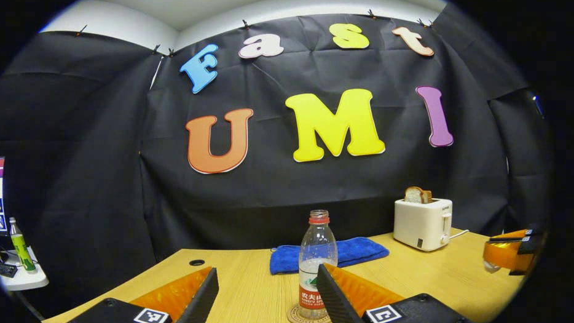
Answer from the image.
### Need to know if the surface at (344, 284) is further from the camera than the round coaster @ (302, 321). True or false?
false

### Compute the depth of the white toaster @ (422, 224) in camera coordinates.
424mm

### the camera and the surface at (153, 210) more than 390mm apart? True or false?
true

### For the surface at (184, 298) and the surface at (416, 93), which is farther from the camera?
the surface at (416, 93)

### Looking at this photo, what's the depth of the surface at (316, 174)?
644mm

